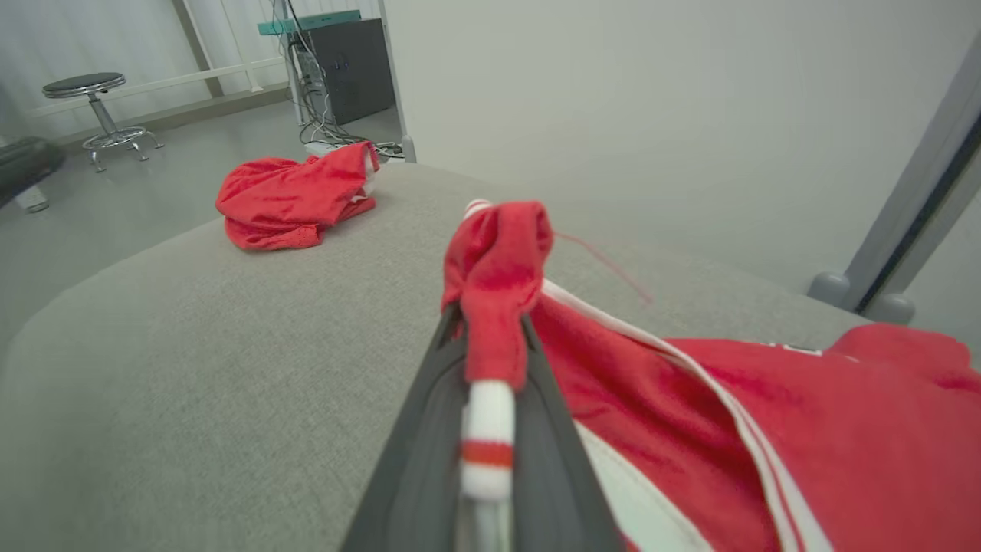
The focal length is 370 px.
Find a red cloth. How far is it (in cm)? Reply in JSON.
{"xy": [284, 198], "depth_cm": 37.1}
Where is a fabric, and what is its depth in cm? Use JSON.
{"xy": [209, 372], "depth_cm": 24.9}
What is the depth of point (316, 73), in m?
1.88
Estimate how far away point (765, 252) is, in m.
0.53
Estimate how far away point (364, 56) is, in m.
1.96
